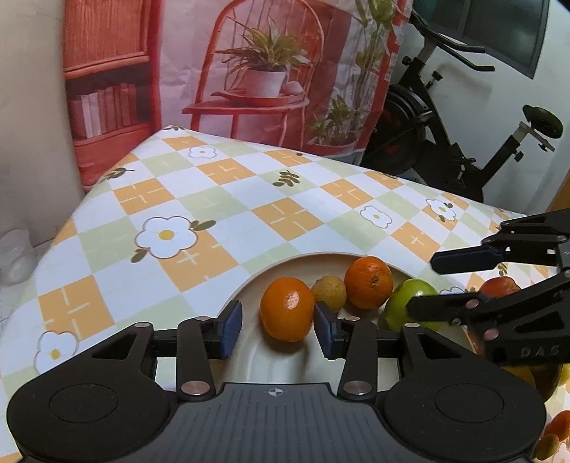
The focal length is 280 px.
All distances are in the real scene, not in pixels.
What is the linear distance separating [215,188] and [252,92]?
537 millimetres

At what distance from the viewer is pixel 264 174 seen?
0.349 meters

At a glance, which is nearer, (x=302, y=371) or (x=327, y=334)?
(x=327, y=334)

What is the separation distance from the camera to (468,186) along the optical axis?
3.484 ft

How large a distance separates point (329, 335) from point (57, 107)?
888 millimetres

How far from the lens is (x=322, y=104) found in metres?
0.933

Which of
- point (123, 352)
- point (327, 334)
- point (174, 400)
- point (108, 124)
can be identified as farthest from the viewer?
point (108, 124)

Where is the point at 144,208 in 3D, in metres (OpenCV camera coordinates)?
(-0.142, -0.024, 0.253)

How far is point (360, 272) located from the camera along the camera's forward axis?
196 millimetres

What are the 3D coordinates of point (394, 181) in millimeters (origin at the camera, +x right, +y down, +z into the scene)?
(180, -82, 425)

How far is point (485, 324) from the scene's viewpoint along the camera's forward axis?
0.347 feet

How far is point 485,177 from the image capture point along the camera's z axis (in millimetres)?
986

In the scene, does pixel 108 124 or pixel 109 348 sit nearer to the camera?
pixel 109 348

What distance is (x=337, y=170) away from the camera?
0.403 metres

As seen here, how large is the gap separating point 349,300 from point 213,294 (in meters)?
0.104

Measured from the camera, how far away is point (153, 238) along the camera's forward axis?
22.5 centimetres

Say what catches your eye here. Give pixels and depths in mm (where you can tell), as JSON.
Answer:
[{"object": "red apple", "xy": [501, 287], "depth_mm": 195}, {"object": "cream plate", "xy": [304, 260], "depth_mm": 208}, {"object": "checked flower cloth", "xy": [216, 214], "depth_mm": 268}, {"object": "orange", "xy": [287, 310], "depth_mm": 161}, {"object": "small yellow fruit", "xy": [330, 292], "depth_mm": 189}, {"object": "exercise bike", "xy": [448, 140]}]

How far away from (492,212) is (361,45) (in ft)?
2.592
